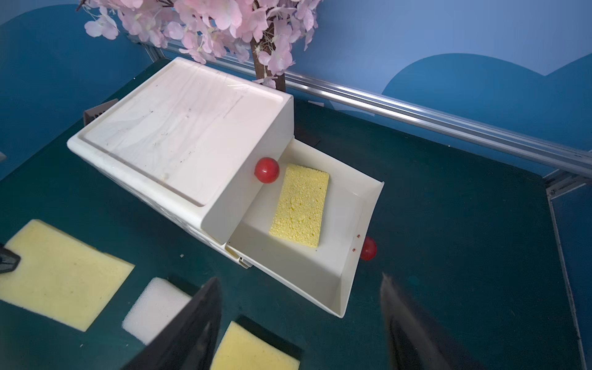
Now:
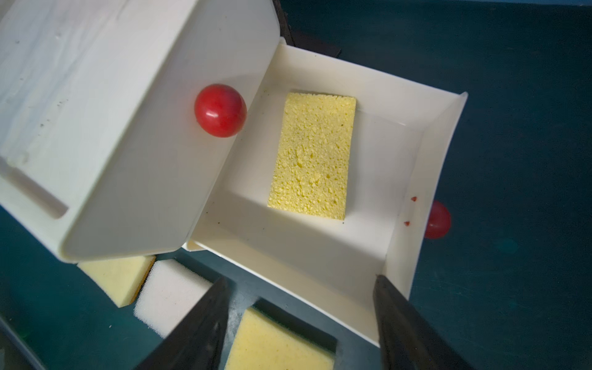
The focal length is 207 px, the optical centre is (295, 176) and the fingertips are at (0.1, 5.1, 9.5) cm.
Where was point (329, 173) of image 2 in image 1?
[310, 216]
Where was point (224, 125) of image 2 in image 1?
[269, 177]
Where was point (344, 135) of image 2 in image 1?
[321, 194]
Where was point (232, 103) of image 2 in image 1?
[275, 167]
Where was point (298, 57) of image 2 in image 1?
[299, 146]
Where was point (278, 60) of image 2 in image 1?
[287, 144]
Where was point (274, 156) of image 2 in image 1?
[276, 201]
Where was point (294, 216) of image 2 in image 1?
[285, 242]
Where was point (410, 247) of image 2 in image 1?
[353, 265]
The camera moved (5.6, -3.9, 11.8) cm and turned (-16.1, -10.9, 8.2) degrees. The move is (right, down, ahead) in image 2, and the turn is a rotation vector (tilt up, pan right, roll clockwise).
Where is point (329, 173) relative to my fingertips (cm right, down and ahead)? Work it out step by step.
In image 1: (310, 216)
Lens distortion: small
Corrected for the turn = (310, 216) rotated by (16.1, 10.9, -8.2) degrees = (352, 152)
Shift in x = 352 − 329 = 23 px
Pixels from centre = 352 − 295 = 57 px
Depth = (focal length × move right − pixels from centre × move ahead) ÷ shift = (207 × 5.6 − 57 × 11.8) ÷ 23 = (1159.2 − 672.6) ÷ 23 = 486.6 ÷ 23 = 21.2 cm
Right of the camera = (x − centre x) × depth ÷ focal length = (329 − 295) × 21.2 ÷ 207 = 3.5 cm
Down from the camera = (y − centre y) × depth ÷ focal length = (173 − 176) × 21.2 ÷ 207 = -0.3 cm
Offset = (right, down, depth) − fingertips = (3.5, -0.3, 21.2) − (0.1, 5.1, 9.5) = (3.4, -5.4, 11.7) cm
Between the fingers? no
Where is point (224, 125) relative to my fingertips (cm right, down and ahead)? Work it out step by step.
In image 1: (269, 177)
Lens distortion: small
Corrected for the turn = (269, 177) rotated by (16.1, 10.9, -8.2) degrees = (305, 119)
Shift in x = 305 − 224 = 81 px
Pixels from centre = 305 − 295 = 10 px
Depth = (focal length × move right − pixels from centre × move ahead) ÷ shift = (207 × 5.6 − 10 × 11.8) ÷ 81 = (1159.2 − 118) ÷ 81 = 1041.2 ÷ 81 = 12.9 cm
Right of the camera ≈ -4.4 cm
Down from the camera ≈ -2.9 cm
Offset = (right, down, depth) − fingertips = (-4.4, -2.9, 12.9) − (0.1, 5.1, 9.5) = (-4.5, -8.0, 3.4) cm
Between the fingers? no
